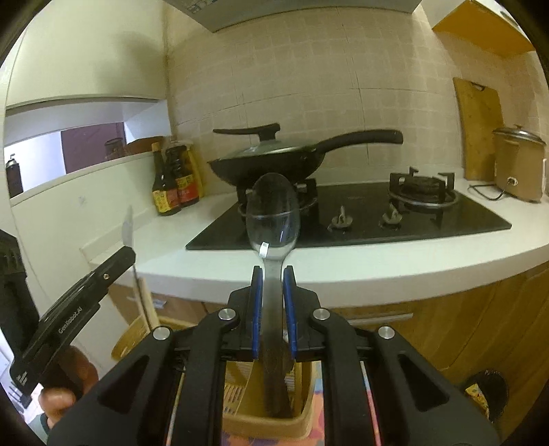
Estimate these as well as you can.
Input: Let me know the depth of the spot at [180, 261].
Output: 368 millimetres
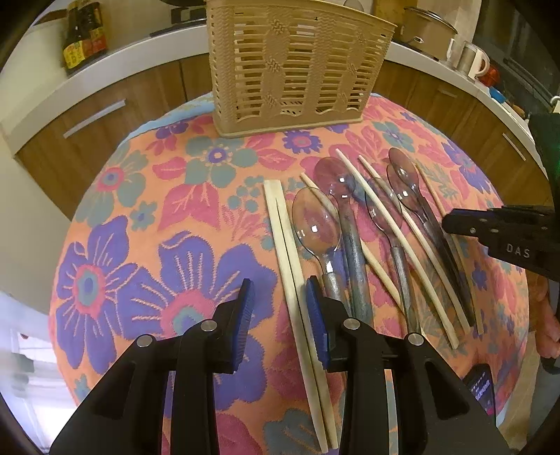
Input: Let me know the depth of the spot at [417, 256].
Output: 150 millimetres
